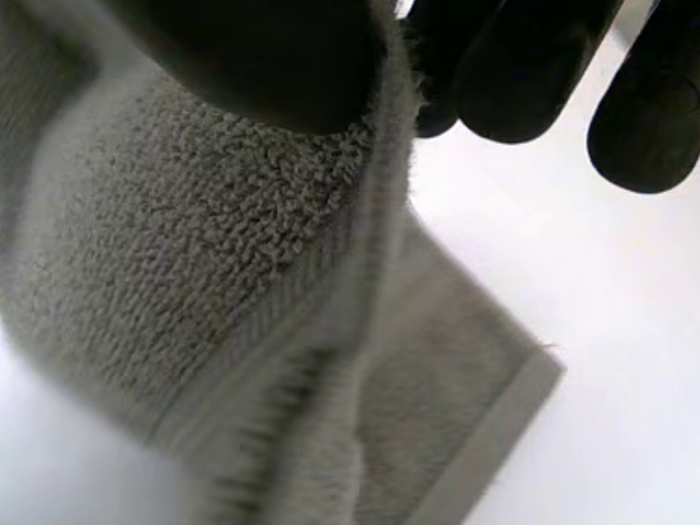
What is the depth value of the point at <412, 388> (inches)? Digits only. 13.9
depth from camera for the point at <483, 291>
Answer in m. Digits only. 0.409
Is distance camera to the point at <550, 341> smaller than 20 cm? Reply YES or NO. NO
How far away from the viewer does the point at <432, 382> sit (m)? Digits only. 0.360
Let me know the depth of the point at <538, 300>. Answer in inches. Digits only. 16.9
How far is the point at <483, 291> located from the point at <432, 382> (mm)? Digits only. 73
